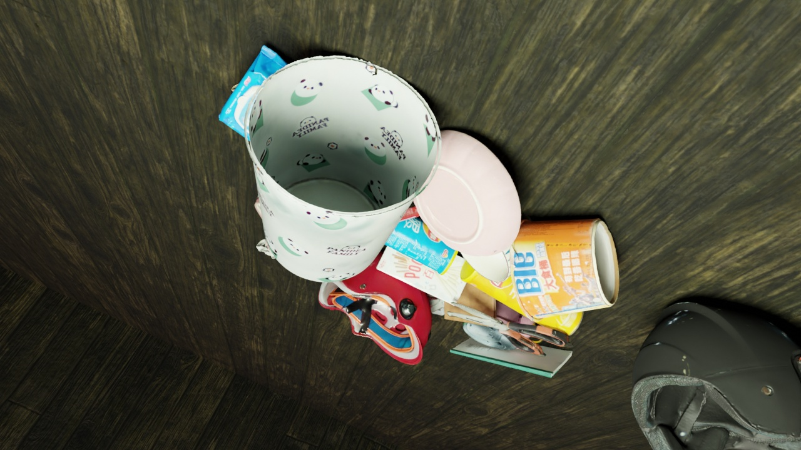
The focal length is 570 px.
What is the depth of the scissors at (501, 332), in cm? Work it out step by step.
Edge pixels: (449, 314), (565, 345)
Physical span across the view ≈ 21.3 cm
Span in pixels = √((565 − 449)² + (345 − 314)²) = 120 px
Depth = focal length × physical span / span in pixels = 570 × 21.3 / 120 = 101.2 cm
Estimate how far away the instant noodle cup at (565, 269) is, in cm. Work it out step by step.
Edge pixels: (510, 271), (618, 271)
Physical span across the view ≈ 15.3 cm
Span in pixels = 618 − 510 = 108 px
Depth = focal length × physical span / span in pixels = 570 × 15.3 / 108 = 80.8 cm
